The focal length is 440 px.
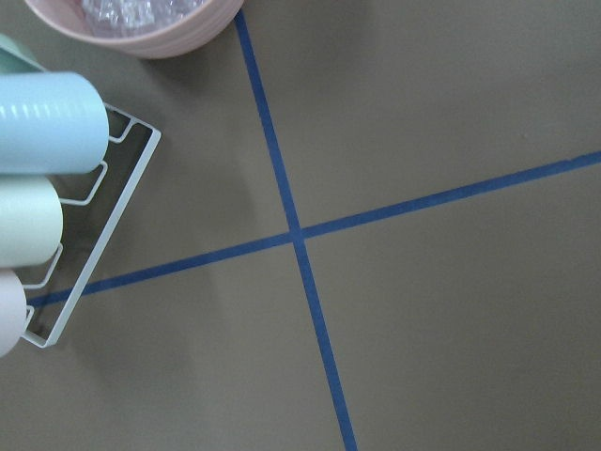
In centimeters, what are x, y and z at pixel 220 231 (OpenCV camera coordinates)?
(-7.2, 0.3, 39.0)

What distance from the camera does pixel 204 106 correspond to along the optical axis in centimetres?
40.0

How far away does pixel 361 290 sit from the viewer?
14.61 inches

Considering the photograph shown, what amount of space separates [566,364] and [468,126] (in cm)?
20.8

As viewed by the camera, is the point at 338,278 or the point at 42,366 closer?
the point at 338,278

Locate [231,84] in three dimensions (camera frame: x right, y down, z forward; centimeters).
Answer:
(-6.3, -13.1, 39.8)

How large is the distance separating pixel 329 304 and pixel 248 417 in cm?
12.0

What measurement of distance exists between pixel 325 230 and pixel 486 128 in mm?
160

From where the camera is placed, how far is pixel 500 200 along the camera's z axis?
0.36m

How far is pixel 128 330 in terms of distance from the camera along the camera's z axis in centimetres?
39.5

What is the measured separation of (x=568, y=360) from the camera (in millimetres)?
346

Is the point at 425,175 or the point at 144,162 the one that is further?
the point at 144,162

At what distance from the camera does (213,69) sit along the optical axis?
0.40 m

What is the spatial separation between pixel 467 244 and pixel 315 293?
0.13 metres

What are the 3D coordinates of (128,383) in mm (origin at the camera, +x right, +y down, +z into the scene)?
(-155, 140, 392)

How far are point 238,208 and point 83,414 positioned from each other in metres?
0.23

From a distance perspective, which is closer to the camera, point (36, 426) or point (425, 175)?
point (425, 175)

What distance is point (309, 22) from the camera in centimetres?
39.3

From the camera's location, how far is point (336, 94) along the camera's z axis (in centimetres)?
38.5

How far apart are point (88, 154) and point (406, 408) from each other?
314mm

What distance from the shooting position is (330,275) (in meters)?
0.38
